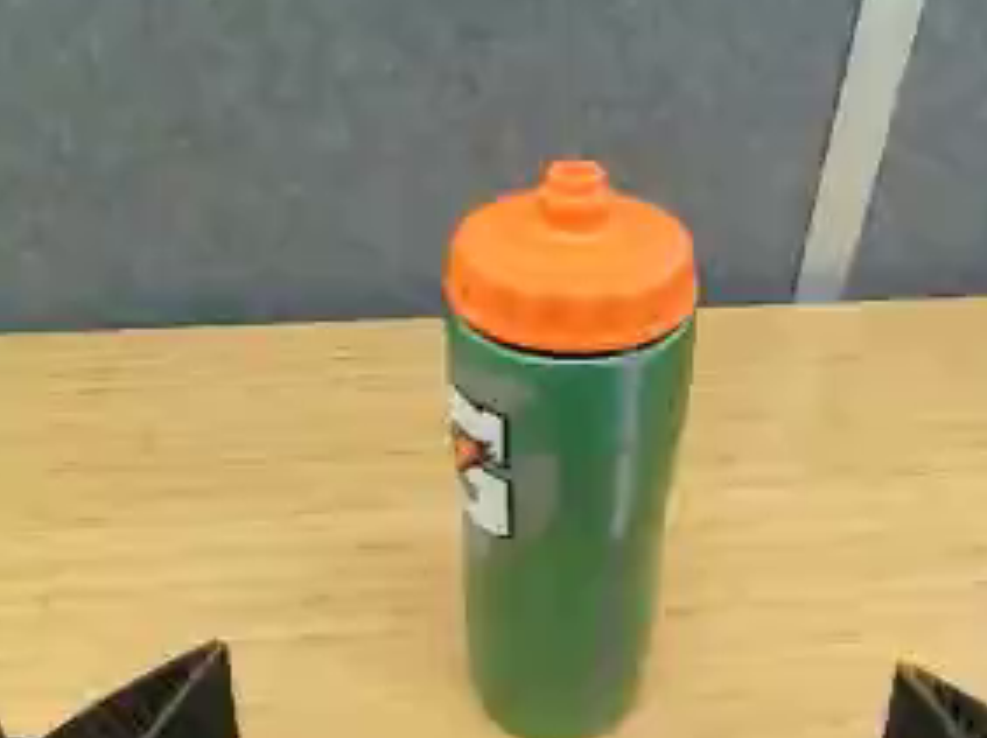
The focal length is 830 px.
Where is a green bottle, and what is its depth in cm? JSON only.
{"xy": [568, 271], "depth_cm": 20.4}
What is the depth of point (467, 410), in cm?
23.4
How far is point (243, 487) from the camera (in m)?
0.441
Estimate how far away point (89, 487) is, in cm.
43.7
